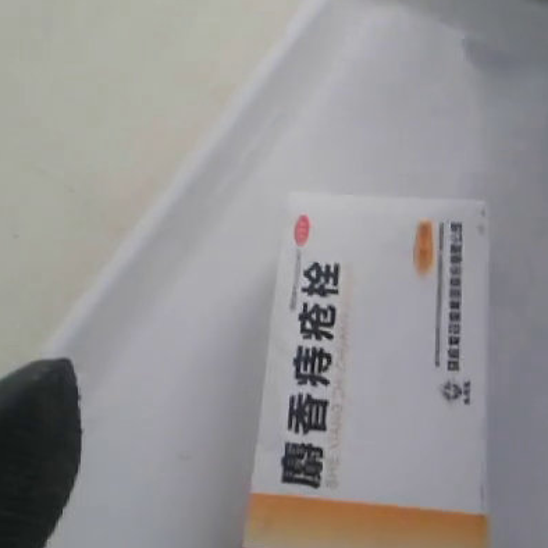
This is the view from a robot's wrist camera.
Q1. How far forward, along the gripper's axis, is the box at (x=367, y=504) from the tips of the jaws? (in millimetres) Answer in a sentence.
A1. Moving straight along its axis, the tool tip reaches the level of the box at (x=367, y=504) after 28 mm.

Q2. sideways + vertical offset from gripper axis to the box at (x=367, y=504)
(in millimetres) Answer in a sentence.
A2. Getting the TCP in line with the box at (x=367, y=504) takes 2 mm right and 45 mm down.

